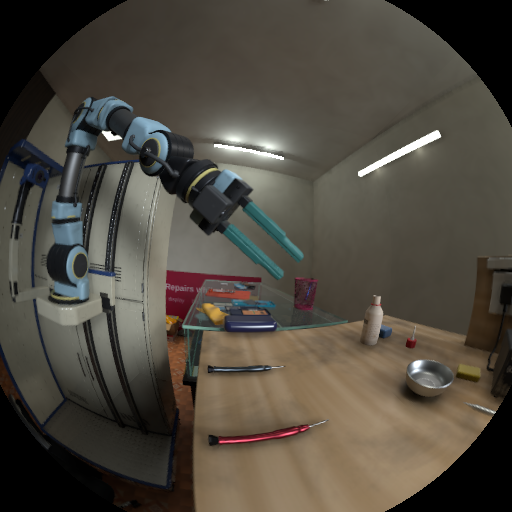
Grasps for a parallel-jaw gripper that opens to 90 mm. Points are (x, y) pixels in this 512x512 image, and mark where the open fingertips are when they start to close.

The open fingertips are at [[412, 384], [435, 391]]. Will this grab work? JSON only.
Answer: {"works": false, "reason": "slips"}

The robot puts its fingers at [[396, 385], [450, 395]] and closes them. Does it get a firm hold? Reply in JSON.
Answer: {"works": true}

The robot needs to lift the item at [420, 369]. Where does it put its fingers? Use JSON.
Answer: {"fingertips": [[399, 378], [448, 395]]}

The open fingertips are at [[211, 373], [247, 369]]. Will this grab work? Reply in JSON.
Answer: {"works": false, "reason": "too_narrow"}

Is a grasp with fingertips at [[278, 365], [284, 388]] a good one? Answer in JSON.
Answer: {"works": false, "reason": "slips"}

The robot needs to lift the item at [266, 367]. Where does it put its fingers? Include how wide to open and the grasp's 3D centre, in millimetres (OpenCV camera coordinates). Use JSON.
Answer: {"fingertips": [[242, 383], [245, 361]], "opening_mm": 57, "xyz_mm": [-17, 164, 206]}

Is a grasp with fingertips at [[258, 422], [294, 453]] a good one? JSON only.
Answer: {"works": true}

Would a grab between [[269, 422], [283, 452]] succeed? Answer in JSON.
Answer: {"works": true}

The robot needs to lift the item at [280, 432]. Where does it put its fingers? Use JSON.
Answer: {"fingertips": [[269, 425], [279, 449]]}

